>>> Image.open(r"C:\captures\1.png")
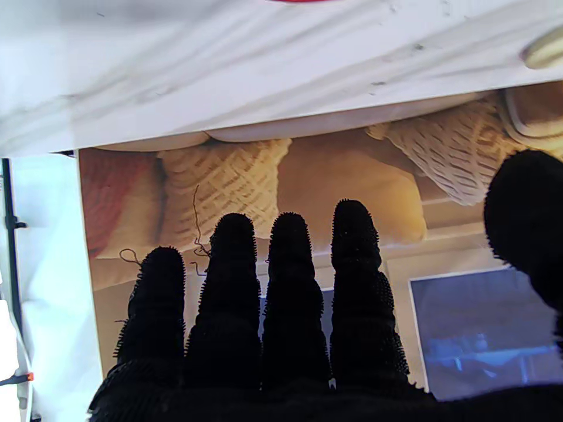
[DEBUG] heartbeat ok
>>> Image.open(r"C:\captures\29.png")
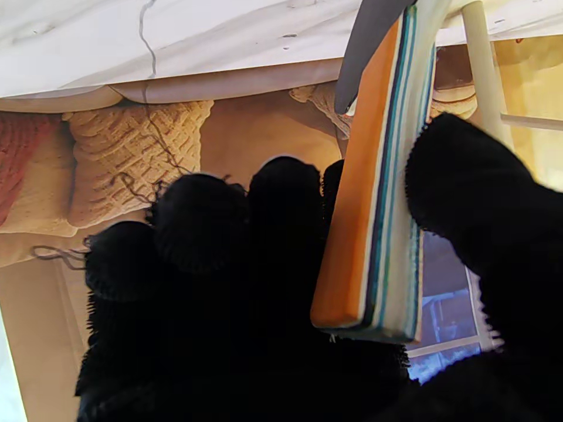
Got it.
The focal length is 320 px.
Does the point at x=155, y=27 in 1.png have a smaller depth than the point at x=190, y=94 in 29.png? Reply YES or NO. YES
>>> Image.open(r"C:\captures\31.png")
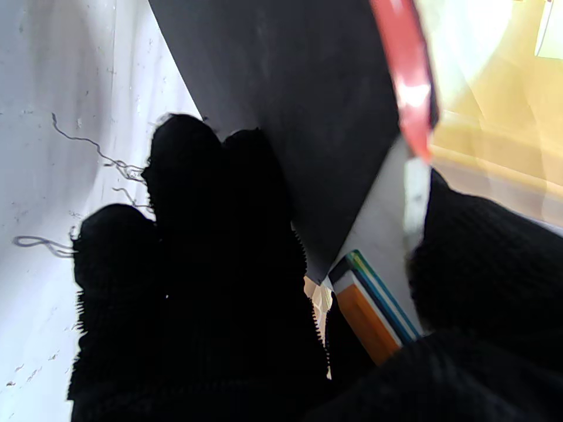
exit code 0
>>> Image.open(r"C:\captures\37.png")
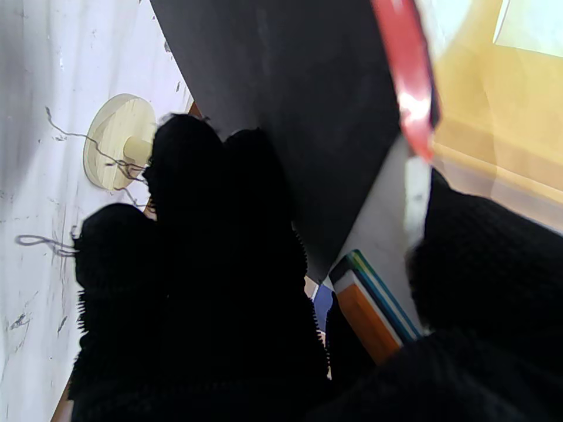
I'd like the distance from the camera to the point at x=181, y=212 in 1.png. 22.5 in
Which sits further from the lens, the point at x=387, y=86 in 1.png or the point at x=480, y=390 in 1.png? the point at x=480, y=390 in 1.png
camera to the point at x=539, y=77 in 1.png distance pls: 16.0 in
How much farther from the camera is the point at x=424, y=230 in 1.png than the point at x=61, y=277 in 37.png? 8.8 in
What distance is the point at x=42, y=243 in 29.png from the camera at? 19.7 in
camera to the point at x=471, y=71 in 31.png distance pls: 20.7 in
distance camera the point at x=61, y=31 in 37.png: 7.7 in
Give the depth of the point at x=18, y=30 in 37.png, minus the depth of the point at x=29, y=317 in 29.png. -12.4 in
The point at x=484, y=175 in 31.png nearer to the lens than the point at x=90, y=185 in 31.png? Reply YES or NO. NO
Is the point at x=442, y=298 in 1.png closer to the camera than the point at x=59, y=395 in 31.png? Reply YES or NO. NO
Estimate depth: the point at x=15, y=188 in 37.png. 8.1 in
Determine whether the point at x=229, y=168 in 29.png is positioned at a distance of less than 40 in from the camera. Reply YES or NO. YES
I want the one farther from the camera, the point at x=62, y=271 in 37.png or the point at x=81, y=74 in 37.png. the point at x=62, y=271 in 37.png
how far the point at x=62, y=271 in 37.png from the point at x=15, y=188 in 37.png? 4.4 in
